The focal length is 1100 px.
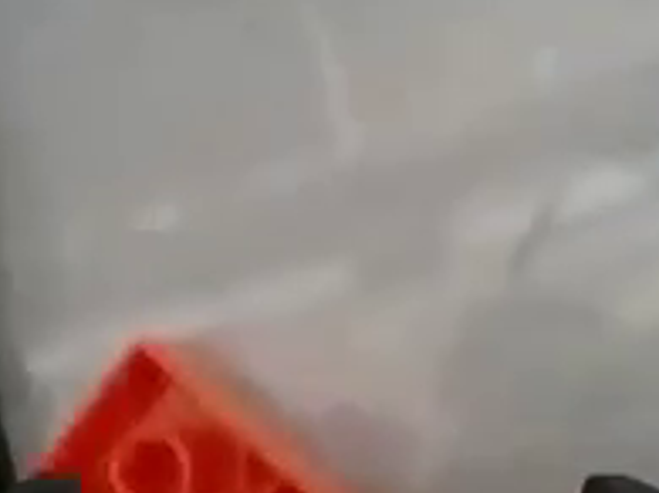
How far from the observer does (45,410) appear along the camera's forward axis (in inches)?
8.05

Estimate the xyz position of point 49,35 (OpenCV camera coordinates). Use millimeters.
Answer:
(-55, -41, 213)

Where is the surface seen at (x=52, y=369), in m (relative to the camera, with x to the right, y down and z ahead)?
(-0.054, 0.024, 0.206)

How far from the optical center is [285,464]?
168mm

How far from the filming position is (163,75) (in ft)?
0.68

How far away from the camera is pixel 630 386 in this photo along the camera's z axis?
188 millimetres

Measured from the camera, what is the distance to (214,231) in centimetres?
20.3

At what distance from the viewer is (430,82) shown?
0.20 metres

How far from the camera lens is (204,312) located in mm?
202

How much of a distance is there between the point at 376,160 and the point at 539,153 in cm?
2.8

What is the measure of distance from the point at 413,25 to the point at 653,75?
1.63 inches

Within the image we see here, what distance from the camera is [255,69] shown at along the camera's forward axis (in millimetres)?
205

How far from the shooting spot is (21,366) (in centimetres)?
20.6

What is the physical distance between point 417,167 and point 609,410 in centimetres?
5.3

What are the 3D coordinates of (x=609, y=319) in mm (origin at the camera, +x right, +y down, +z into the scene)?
(46, 13, 190)
